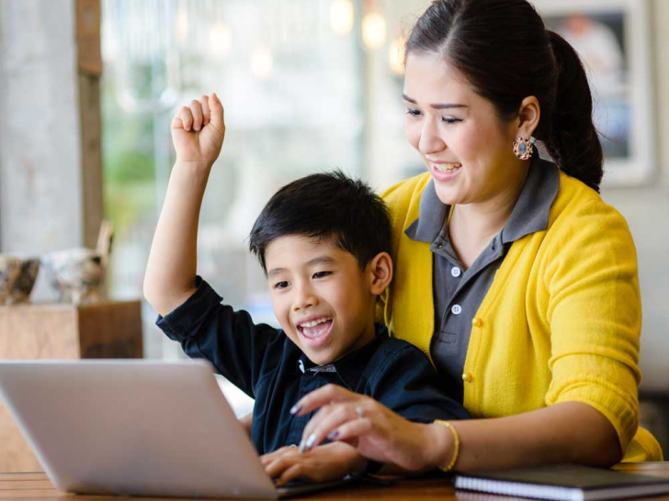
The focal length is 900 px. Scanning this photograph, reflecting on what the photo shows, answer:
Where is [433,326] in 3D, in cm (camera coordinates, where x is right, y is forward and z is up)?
(17, 153, -13)

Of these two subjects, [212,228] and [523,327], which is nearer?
[523,327]

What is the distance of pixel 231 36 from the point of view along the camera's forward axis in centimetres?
562

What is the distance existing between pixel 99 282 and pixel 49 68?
2.64 ft

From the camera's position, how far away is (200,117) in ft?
5.10

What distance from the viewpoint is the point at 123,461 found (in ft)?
3.60

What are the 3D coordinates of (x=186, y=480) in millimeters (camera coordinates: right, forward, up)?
(-178, 1084, -276)

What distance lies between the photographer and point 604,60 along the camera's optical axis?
197 inches

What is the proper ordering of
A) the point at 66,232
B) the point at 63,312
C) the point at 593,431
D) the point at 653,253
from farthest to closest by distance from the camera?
the point at 653,253 > the point at 66,232 > the point at 63,312 > the point at 593,431

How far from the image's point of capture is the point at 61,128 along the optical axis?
8.72ft

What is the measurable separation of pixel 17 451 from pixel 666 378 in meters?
3.82

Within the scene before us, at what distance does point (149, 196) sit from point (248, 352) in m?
4.09

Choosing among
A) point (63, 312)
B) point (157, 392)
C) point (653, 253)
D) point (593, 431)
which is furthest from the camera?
point (653, 253)

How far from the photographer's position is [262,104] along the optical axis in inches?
227

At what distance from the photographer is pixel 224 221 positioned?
572 cm

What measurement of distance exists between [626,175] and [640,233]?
1.09 ft

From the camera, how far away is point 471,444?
3.68 ft

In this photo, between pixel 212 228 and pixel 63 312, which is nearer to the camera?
pixel 63 312

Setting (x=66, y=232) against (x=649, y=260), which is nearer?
(x=66, y=232)

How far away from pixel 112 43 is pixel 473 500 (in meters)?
4.51

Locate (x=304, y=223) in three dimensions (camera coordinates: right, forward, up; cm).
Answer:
(-5, 152, 5)

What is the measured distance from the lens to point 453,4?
1.52 metres

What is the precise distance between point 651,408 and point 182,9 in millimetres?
3339
